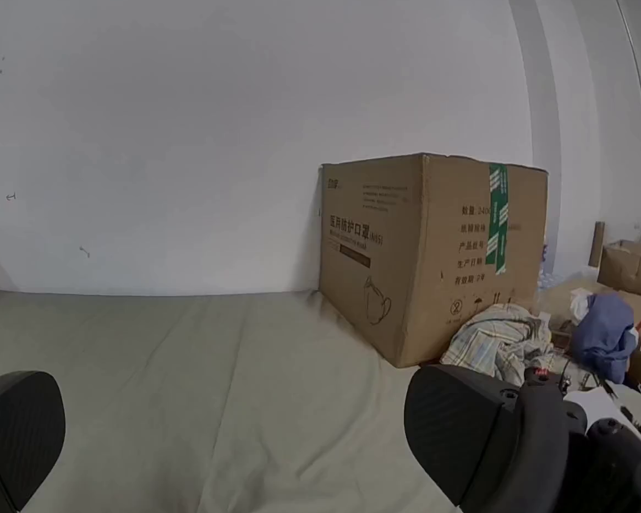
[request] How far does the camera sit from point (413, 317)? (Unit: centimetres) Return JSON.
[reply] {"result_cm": 72.0}
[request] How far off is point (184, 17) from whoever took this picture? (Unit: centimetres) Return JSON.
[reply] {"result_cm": 86.8}
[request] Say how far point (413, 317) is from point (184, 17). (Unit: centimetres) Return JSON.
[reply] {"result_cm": 126.6}
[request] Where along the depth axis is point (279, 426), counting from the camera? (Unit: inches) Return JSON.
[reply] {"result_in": 20.4}
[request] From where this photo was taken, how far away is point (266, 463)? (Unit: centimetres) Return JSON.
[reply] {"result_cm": 42.8}
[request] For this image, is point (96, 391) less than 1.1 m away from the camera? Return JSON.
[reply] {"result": true}
